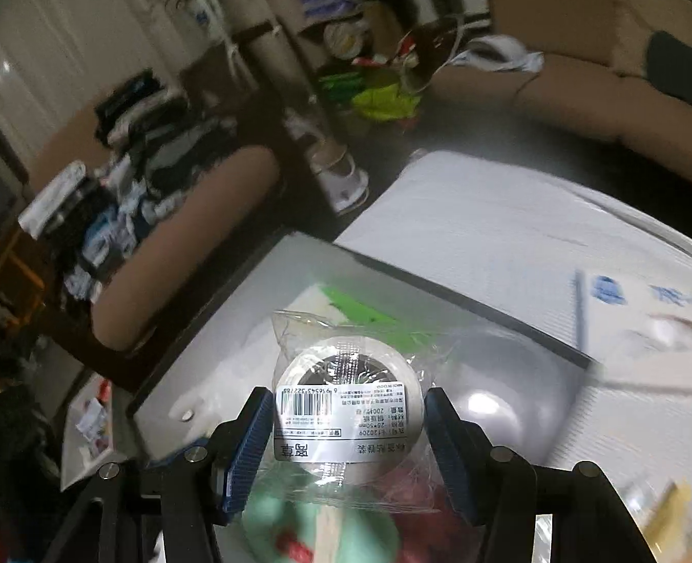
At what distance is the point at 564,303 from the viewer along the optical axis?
0.286 meters

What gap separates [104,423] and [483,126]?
1.462m

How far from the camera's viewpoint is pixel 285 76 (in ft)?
3.947

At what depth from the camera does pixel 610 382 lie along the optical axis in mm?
207

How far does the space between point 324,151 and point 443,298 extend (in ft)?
3.469

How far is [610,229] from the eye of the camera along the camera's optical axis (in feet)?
0.995

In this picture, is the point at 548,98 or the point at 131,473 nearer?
the point at 131,473

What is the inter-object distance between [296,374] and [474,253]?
0.316 meters

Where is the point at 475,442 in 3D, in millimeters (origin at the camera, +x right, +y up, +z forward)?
(36, -44, 74)

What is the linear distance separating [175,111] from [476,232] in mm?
917

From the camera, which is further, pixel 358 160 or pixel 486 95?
pixel 358 160

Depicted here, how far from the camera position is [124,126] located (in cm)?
68.8

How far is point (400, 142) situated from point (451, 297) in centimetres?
124.2

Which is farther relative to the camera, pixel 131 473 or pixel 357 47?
pixel 357 47

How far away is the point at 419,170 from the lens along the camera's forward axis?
507mm

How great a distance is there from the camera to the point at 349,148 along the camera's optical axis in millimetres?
1471

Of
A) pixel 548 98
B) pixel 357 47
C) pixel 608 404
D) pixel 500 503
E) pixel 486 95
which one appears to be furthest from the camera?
pixel 357 47

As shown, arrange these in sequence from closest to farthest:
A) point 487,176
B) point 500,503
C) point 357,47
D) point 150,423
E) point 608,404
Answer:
point 500,503 < point 608,404 < point 150,423 < point 487,176 < point 357,47

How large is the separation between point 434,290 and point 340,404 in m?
0.145

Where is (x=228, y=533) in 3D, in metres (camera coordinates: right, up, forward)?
(-0.109, -0.226, 0.204)

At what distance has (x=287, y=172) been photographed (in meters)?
0.889

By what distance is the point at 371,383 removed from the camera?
116 mm

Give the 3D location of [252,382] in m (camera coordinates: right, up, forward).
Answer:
(-0.082, -0.087, 0.258)
